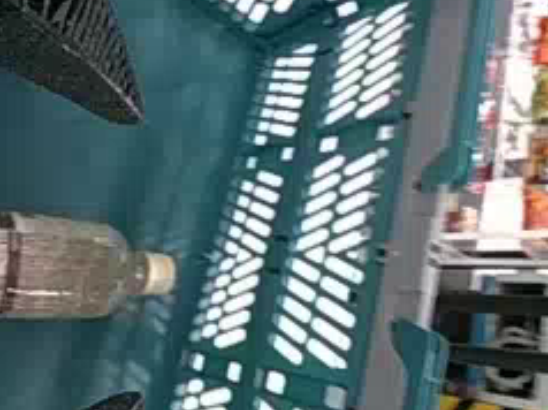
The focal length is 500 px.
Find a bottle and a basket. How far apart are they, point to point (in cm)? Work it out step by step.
Bottle: pixel (67, 277), depth ≈ 29.3 cm
Basket: pixel (288, 371), depth ≈ 32.0 cm
Gap across the image ≈ 14.2 cm
Depth gap = 32.0 - 29.3 = 2.7 cm
Straight-line distance = √(gap across the image² + depth gap²) = √(14.2² + 2.7²) = 14.5 cm
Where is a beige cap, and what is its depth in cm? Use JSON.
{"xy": [160, 272], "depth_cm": 35.8}
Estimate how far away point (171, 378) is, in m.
0.399
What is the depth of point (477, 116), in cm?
29.1
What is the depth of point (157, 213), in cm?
40.4
